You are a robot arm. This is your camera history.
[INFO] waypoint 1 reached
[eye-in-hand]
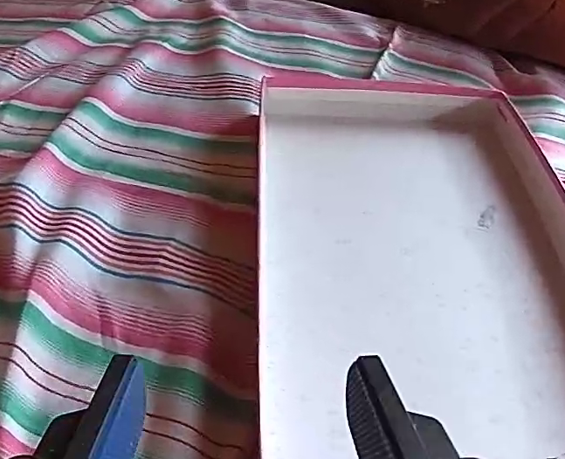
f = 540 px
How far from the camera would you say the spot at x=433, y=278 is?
290 mm
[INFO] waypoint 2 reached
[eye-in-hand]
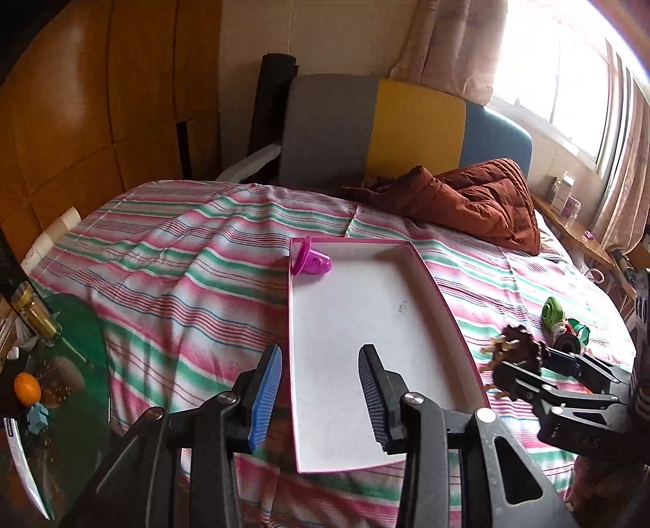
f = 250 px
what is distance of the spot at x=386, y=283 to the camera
344 mm
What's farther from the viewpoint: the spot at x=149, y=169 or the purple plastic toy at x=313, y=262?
The spot at x=149, y=169
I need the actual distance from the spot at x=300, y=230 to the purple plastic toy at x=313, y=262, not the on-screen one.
135 mm
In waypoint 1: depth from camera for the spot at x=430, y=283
288 mm
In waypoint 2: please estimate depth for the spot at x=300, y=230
435 mm
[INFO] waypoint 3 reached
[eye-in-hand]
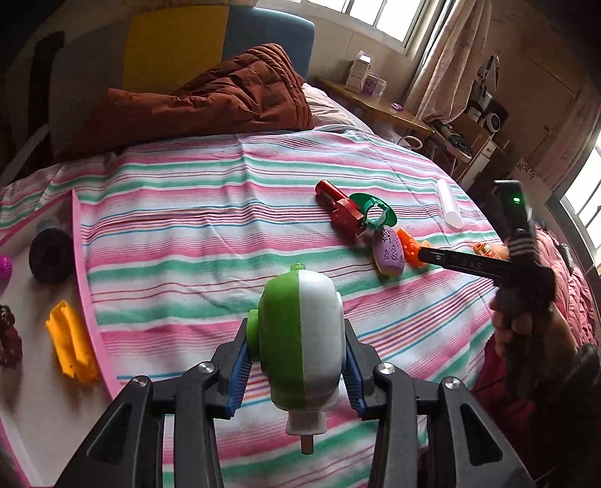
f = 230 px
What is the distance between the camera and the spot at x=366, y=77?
941 mm
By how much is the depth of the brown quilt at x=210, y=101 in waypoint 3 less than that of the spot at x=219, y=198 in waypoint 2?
184 mm
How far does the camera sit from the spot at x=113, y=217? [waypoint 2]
477 mm
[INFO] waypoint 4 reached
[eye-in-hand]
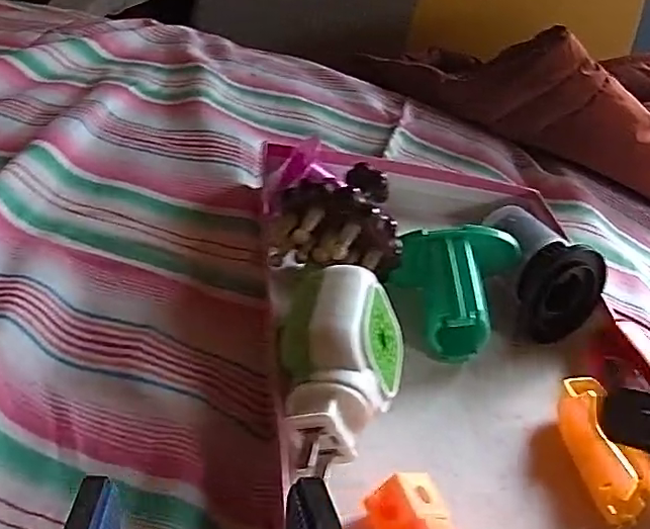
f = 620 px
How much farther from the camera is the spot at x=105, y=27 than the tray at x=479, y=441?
278 mm
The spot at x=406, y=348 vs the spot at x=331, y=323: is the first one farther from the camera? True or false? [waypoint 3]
True
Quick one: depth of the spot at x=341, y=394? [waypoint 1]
240 mm
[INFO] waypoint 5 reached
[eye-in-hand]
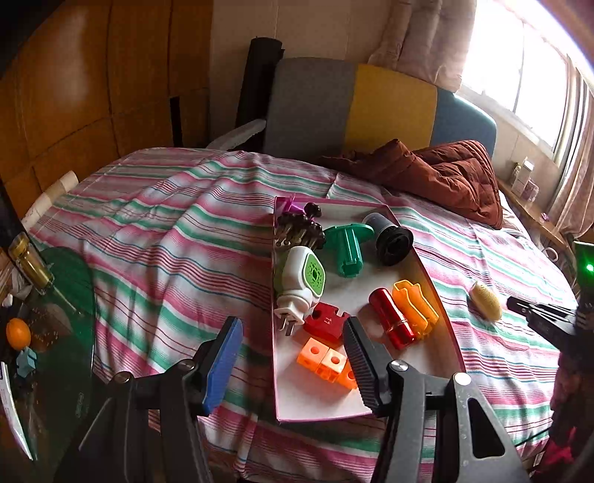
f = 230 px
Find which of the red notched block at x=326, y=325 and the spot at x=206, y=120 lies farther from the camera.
The spot at x=206, y=120
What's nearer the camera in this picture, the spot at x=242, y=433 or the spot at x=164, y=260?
The spot at x=242, y=433
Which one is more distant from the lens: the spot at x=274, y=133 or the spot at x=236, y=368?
The spot at x=274, y=133
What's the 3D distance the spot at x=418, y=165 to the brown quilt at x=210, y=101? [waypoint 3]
542 mm
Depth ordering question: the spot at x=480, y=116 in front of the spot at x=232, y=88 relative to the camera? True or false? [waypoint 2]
True
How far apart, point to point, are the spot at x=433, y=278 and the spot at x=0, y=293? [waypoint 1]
242 mm
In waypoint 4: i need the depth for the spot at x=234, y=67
522 mm
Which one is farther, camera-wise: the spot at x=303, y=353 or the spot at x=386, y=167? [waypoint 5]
The spot at x=386, y=167
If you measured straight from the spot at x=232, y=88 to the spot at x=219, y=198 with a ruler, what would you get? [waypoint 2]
1090 mm
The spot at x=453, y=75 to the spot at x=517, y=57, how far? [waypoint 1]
103 mm
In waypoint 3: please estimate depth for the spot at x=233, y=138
361 mm
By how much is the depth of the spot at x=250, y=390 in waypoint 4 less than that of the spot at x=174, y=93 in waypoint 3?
190 mm
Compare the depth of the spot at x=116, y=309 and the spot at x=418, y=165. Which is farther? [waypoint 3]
The spot at x=418, y=165
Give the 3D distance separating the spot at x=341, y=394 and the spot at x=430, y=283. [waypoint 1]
86 mm
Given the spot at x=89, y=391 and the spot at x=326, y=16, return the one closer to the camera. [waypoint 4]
The spot at x=89, y=391
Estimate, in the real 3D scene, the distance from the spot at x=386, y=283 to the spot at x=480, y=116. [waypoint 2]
986 mm
